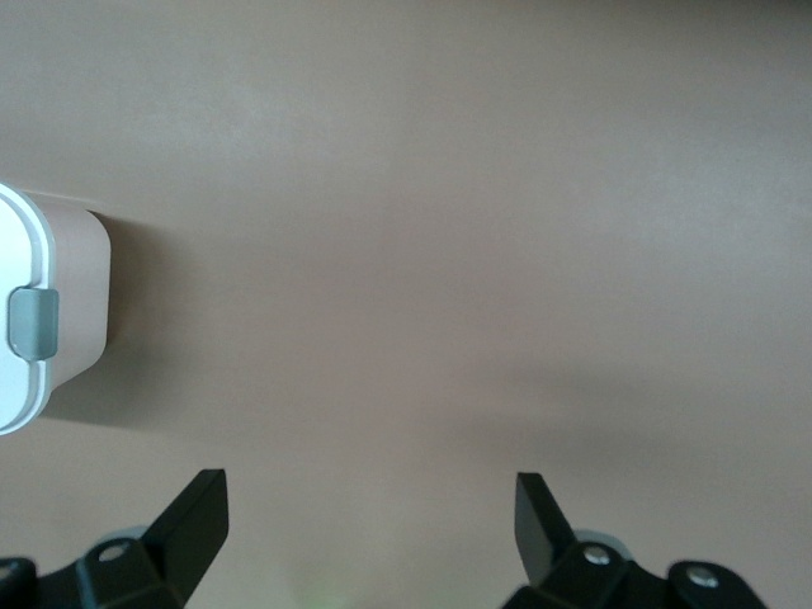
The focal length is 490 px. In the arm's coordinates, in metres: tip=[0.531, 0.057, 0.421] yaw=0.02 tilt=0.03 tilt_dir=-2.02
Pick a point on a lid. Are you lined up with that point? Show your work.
Lid: pixel (29, 298)
Going straight down, the gripper lands at: (401, 305)
Error right in the image: about -0.321 m
Error up in the image: about 0.032 m
Image right, in the arm's axes = (cos(yaw), sin(yaw)) = (cos(0.02), sin(0.02)) = (1.000, 0.020)
Image up, in the arm's axes = (-sin(yaw), cos(yaw)) = (-0.020, 1.000)
Move = error right * image right + error up * image up = -0.321 * (1.000, 0.020) + 0.032 * (-0.020, 1.000) = (-0.322, 0.026) m
Target = tip + move = (0.531, 0.057) + (-0.322, 0.026) = (0.209, 0.083) m
Distance to move = sqrt((-0.322)^2 + 0.026^2) = 0.323 m
Lined up (within 0.02 m)? 0.323 >= 0.02, so no
